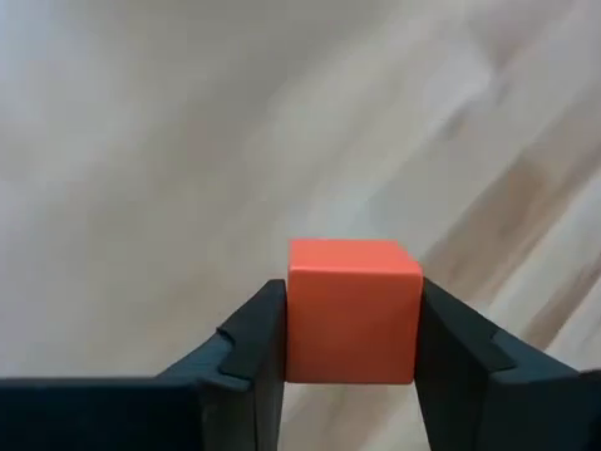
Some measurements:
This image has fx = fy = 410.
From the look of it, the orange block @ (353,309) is four inches from the camera.
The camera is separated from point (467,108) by nine inches.
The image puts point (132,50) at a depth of seven inches.
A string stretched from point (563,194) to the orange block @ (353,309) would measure eight inches.
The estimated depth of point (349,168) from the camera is eight inches.
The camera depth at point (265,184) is seven inches.
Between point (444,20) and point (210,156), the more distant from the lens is point (444,20).
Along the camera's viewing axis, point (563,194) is nine inches out.
